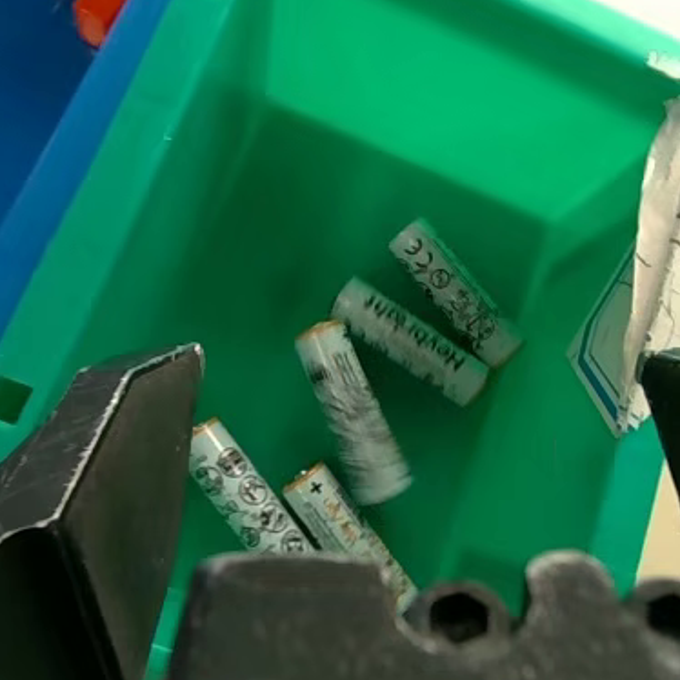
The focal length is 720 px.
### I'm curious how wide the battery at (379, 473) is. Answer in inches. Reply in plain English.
The physical width of the battery at (379, 473) comes out to 0.6 in.

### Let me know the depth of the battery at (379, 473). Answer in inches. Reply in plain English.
From where the picture was taken, the battery at (379, 473) is about 7.4 in away.

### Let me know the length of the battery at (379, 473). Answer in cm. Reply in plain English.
The true length of the battery at (379, 473), not its pixel size, is 5.0 cm.

